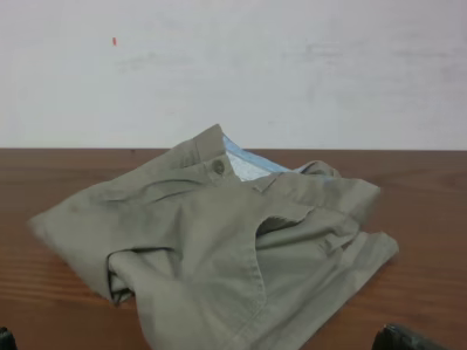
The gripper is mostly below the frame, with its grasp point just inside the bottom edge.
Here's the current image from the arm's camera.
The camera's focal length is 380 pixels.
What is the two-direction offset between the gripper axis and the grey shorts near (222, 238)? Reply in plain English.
To center the grey shorts near (222, 238) on the tool axis, the gripper moves 2.3 centimetres right and 9.0 centimetres down.
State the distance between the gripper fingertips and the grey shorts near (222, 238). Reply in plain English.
Measured at the fingertips, my distance to the grey shorts near (222, 238) is 22.8 centimetres.
